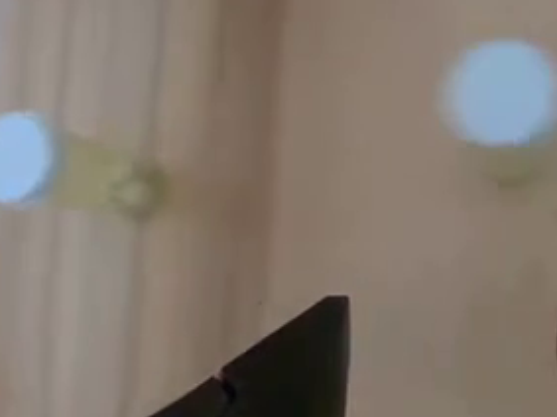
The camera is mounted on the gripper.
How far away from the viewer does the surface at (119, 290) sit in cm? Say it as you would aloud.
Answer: Twenty-five centimetres
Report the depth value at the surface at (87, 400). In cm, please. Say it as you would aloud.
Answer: Twenty-five centimetres
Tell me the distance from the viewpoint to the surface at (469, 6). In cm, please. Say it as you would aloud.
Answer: Twenty-two centimetres
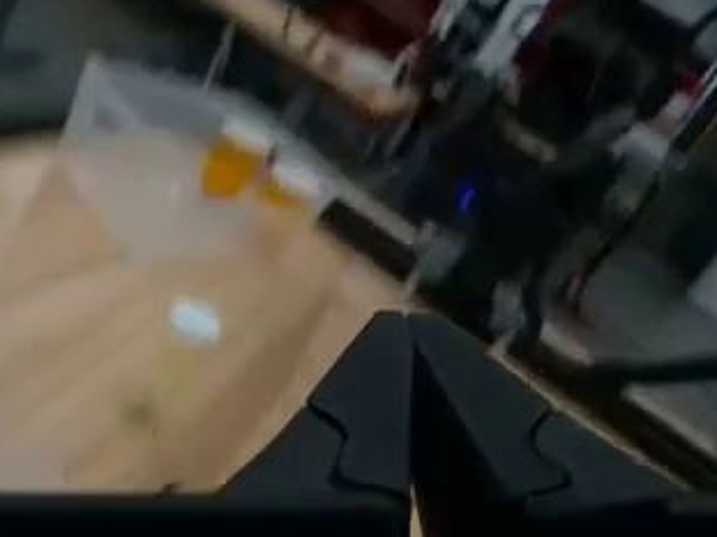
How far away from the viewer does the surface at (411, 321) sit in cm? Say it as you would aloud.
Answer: Ten centimetres
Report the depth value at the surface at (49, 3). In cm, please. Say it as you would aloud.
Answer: Four hundred three centimetres
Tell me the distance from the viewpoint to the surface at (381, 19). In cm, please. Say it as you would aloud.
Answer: Four hundred twelve centimetres
